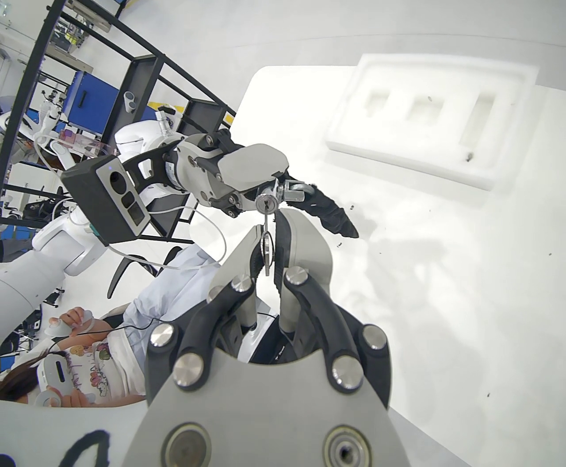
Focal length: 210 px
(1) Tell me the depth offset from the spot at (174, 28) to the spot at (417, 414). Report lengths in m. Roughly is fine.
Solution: Just about -2.3 metres.
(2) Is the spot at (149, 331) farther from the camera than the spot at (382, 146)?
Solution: Yes.
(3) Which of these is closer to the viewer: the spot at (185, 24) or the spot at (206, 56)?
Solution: Pretty sure it's the spot at (206, 56).
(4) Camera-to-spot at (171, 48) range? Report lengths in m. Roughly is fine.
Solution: Somewhere near 2.5 metres.
